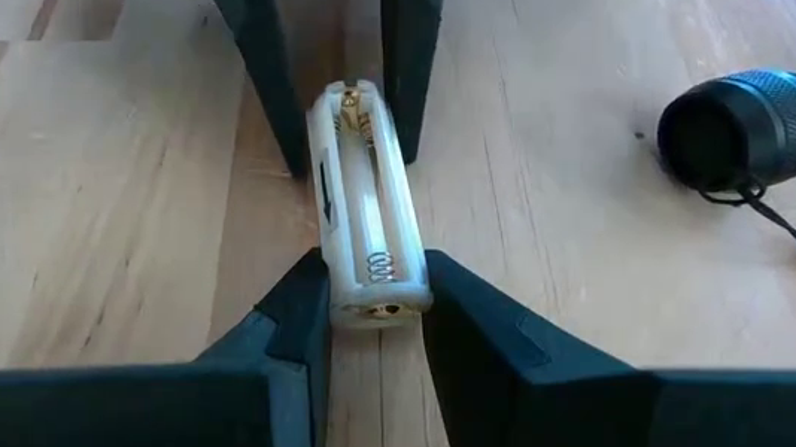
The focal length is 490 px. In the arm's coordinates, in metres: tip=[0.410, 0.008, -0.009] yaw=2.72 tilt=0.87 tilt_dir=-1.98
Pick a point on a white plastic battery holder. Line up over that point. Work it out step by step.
White plastic battery holder: pixel (364, 204)
Going straight down, the gripper lands at: (387, 273)
Error right in the picture ≈ -0.005 m
Error up in the picture ≈ 0.010 m
Picture right, in the arm's axes = (cos(yaw), sin(yaw)) = (cos(2.72), sin(2.72)) = (-0.912, 0.409)
Picture up, in the arm's axes = (-sin(yaw), cos(yaw)) = (-0.409, -0.912)
Move = error right × picture right + error up × picture up = -0.005 × (-0.912, 0.409) + 0.010 × (-0.409, -0.912) = (0.000, -0.011) m
Goal = tip + move = (0.410, 0.008) + (0.000, -0.011) = (0.410, -0.003) m
Distance to move = √(0.000² + (-0.011)²) = 0.011 m
Lined up before the move (within 0.02 m)? 0.011 < 0.02, so yes
